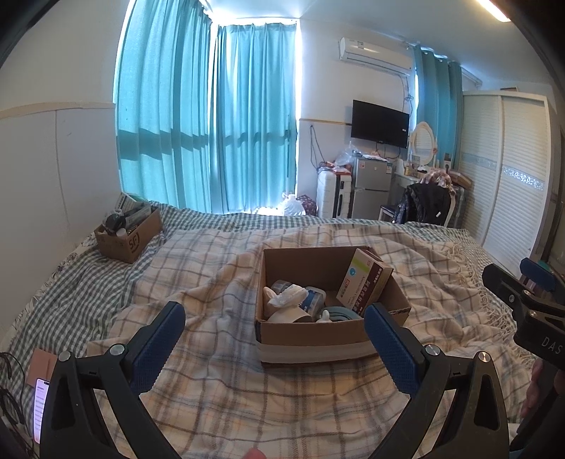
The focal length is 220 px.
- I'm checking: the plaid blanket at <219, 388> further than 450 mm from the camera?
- No
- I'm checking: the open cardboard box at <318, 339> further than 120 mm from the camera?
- Yes
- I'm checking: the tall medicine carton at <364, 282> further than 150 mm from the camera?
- Yes
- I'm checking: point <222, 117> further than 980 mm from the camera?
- Yes
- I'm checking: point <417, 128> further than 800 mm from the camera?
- Yes
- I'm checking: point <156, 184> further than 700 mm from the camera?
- Yes
